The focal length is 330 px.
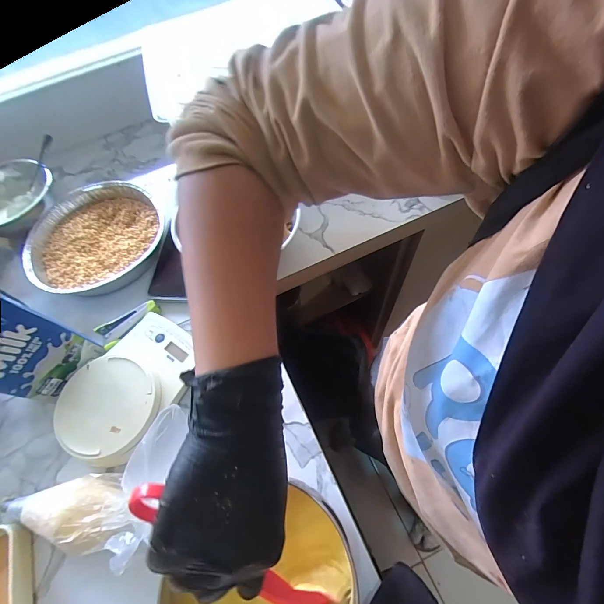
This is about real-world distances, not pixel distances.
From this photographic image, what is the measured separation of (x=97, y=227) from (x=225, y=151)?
483mm

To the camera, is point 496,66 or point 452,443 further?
point 452,443

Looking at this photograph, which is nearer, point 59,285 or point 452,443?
point 452,443

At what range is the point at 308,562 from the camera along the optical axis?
12.48 inches

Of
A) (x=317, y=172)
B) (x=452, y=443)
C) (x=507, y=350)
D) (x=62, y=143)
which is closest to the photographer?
(x=507, y=350)

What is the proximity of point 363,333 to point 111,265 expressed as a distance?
83.7cm

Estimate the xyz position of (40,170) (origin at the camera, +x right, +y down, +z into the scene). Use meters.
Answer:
(-0.477, -0.239, 0.592)

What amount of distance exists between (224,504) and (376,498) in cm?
110.7

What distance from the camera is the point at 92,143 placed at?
2.273 feet

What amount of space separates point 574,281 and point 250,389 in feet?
0.523

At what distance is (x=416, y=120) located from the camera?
16.0cm

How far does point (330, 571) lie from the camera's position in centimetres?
30.6

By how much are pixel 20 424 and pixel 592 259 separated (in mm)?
610

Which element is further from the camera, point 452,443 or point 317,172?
point 317,172

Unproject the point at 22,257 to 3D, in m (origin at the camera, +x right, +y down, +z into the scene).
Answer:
(-0.444, -0.071, 0.518)

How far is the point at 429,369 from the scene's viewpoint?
0.207 metres

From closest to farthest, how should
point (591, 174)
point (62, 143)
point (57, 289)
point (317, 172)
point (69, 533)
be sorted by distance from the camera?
1. point (591, 174)
2. point (317, 172)
3. point (69, 533)
4. point (57, 289)
5. point (62, 143)

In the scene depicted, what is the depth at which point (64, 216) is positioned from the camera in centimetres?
58.2

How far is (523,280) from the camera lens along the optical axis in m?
0.148

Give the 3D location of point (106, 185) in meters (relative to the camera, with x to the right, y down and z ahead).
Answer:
(-0.346, -0.205, 0.575)

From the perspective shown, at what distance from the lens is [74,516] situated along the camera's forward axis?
335 mm

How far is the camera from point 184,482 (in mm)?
175

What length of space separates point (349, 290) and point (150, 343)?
0.584 meters
